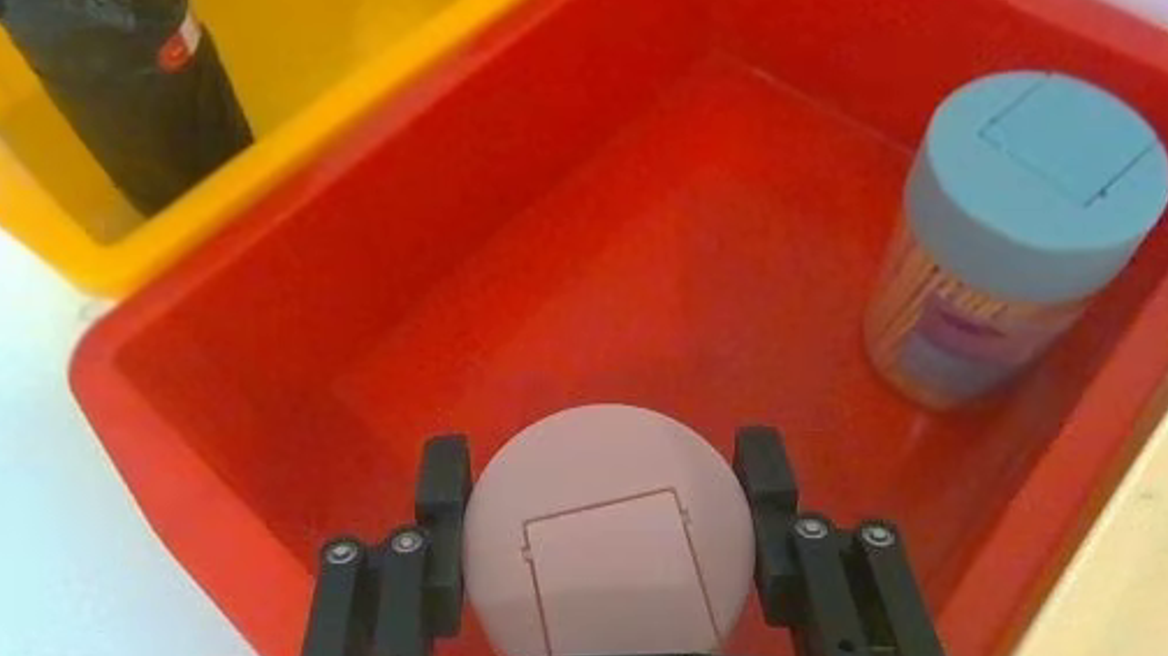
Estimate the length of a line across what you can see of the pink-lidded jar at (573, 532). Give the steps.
Physical size ~ 4.6 cm
Opposite edges: (464, 539), (749, 522)
Apparent size = sqrt((749 - 464)**2 + (539 - 522)**2) = 286 px
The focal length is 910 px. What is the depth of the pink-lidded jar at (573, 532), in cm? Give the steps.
Distance = focal length * physical size / apparent size = 910 * 4.6 / 286 = 14.6 cm
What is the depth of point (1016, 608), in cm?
15.2
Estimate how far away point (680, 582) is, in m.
0.142
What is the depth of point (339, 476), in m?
0.251
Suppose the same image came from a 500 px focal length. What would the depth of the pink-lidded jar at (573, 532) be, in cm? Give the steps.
Distance = focal length * physical size / apparent size = 500 * 4.6 / 286 = 8.0 cm
